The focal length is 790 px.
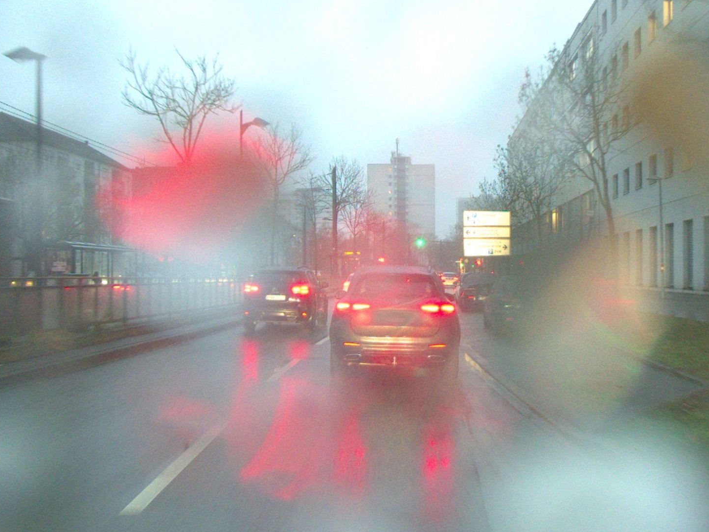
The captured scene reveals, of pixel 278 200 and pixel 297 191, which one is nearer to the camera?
pixel 278 200

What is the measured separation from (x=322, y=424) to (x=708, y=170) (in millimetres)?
26694

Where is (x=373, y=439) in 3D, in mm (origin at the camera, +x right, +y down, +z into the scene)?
(240, 2122, 10182)

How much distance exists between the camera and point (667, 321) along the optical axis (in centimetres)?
1771

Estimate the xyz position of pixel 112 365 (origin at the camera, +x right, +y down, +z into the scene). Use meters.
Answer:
(-3.90, 1.54, 13.02)

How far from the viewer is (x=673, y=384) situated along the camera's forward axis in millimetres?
9978

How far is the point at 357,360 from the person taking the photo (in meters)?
10.4

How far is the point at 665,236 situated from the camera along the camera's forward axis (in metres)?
37.6

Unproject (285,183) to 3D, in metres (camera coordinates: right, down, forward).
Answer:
(-3.04, -3.45, 34.84)

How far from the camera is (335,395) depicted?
10192 mm

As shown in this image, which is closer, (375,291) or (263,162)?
(375,291)

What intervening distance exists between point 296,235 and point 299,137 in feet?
50.0

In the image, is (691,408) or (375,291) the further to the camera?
(375,291)

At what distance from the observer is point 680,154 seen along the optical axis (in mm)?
35215

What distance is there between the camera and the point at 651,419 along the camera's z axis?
746 centimetres

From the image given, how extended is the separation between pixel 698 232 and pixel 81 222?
6439 centimetres

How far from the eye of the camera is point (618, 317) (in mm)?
19670

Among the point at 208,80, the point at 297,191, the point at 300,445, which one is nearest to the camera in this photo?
the point at 300,445

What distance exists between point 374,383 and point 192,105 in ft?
53.8

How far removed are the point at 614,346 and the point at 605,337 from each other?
4.24ft

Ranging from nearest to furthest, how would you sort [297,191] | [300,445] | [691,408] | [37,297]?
[691,408] → [300,445] → [37,297] → [297,191]

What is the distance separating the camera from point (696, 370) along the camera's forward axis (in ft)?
35.5

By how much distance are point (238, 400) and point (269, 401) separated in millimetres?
413
